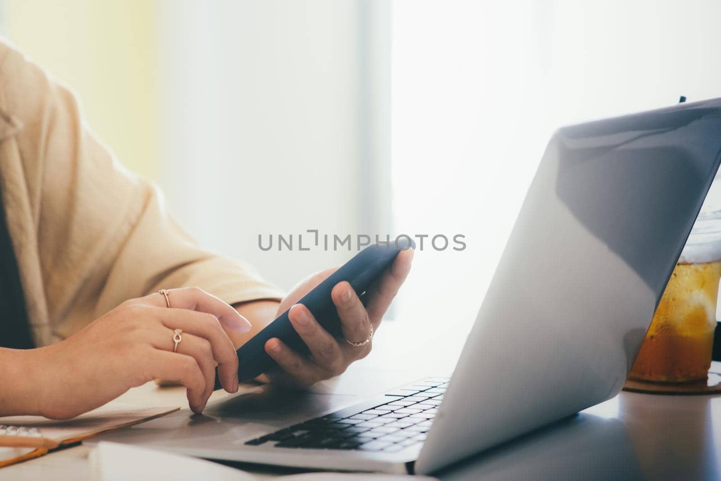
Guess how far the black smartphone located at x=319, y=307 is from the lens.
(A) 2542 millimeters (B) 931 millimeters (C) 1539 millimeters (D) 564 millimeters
D
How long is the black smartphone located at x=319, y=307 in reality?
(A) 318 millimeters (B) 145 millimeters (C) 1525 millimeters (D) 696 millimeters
B
